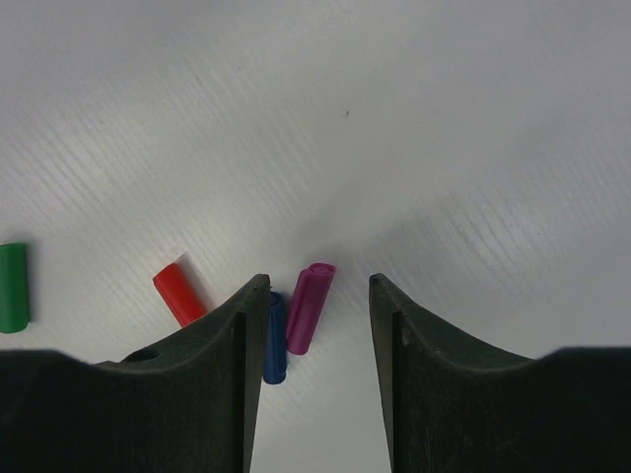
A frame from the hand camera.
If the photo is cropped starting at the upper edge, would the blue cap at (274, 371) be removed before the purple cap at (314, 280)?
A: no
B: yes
A
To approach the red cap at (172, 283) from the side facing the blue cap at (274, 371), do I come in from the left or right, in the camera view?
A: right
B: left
A
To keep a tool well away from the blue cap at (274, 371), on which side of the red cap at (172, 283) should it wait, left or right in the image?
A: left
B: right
A
